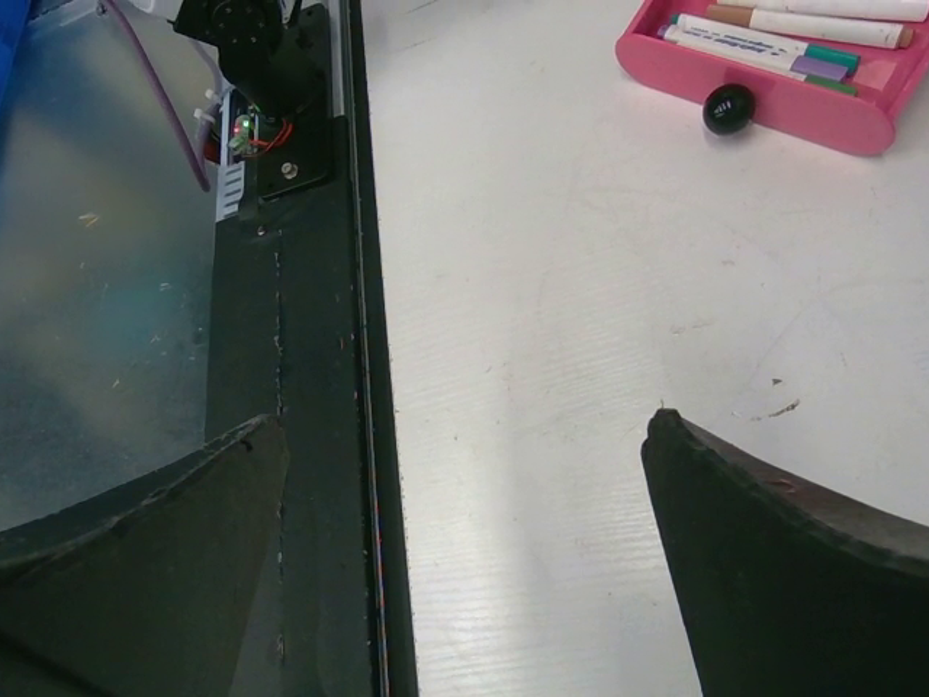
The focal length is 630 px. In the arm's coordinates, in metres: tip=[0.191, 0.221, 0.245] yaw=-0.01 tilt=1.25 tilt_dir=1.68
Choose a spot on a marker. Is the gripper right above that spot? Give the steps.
Marker: pixel (864, 32)
Going straight down, the gripper lands at: (603, 519)
Gap right in the picture ≈ 0.180 m
Gap up in the picture ≈ 0.276 m
Picture right, in the arm's axes = (cos(yaw), sin(yaw)) = (cos(-0.01), sin(-0.01)) = (1.000, -0.010)
Picture up, in the arm's axes = (-sin(yaw), cos(yaw)) = (0.010, 1.000)
Move = gap right × picture right + gap up × picture up = 0.180 × (1.000, -0.010) + 0.276 × (0.010, 1.000) = (0.183, 0.274) m
Target = tip + move = (0.191, 0.221) + (0.183, 0.274) = (0.374, 0.495) m
Length of the move = √(0.183² + 0.274²) = 0.329 m
Lined up (within 0.02 m)? 0.329 ≥ 0.02, so no
